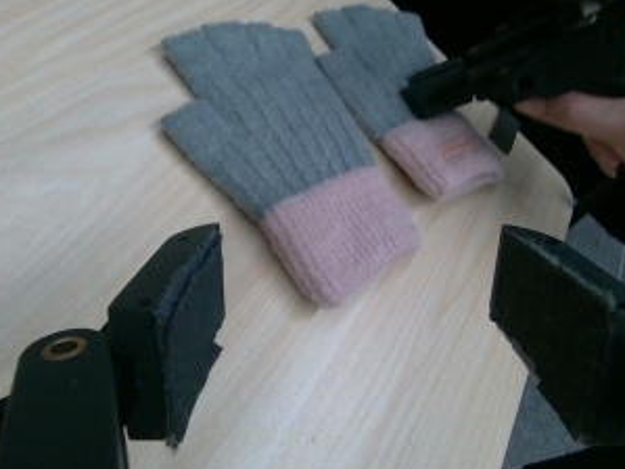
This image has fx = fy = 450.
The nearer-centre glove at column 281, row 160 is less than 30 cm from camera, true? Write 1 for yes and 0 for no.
1
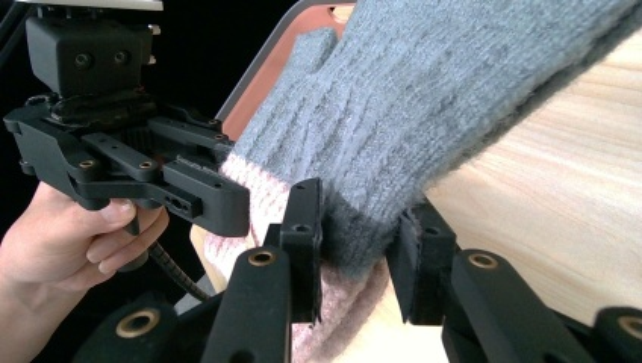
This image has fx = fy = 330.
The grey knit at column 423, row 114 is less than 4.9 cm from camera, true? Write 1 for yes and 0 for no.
0
